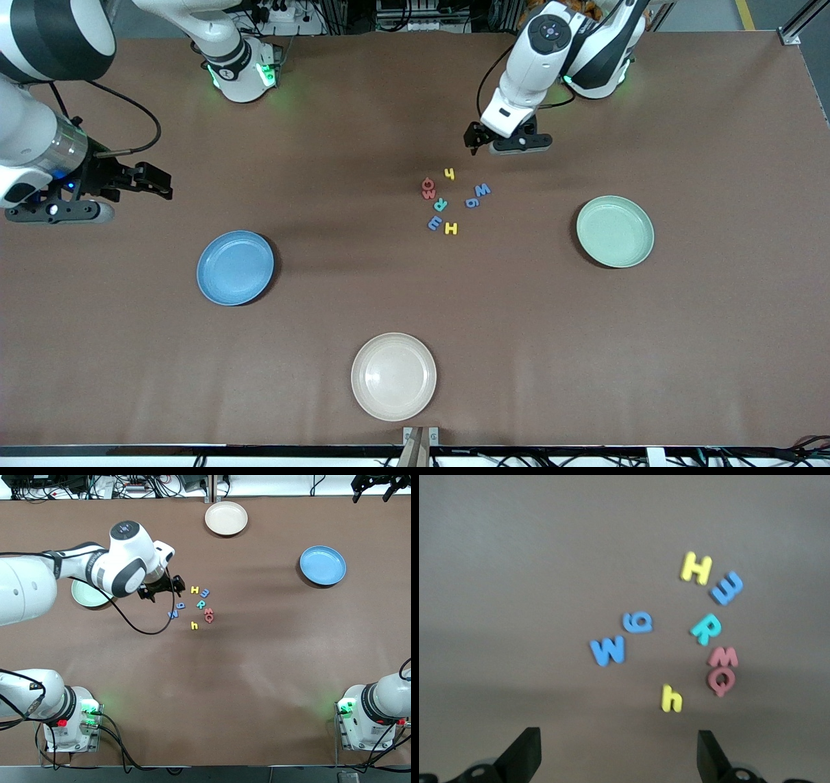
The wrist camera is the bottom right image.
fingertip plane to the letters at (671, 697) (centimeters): 16.6
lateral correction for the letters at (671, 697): right
